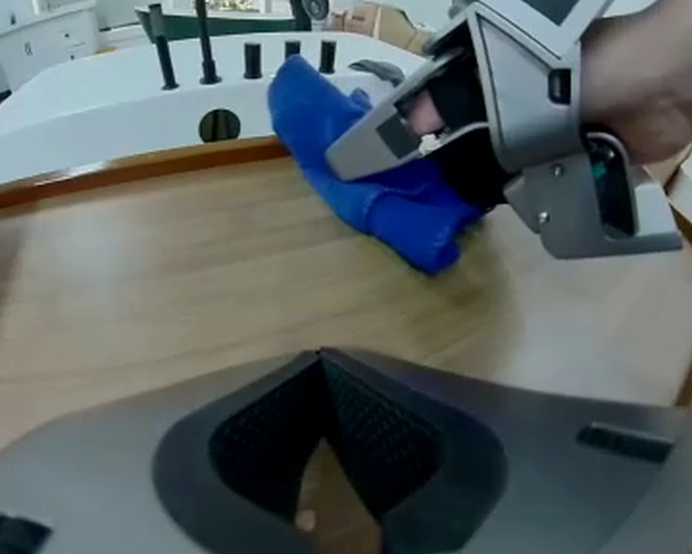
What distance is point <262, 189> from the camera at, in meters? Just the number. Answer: 0.177
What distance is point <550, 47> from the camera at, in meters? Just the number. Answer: 0.058
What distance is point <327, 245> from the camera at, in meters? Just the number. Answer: 0.162
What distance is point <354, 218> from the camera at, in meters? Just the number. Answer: 0.162
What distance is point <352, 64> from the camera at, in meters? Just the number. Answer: 0.682
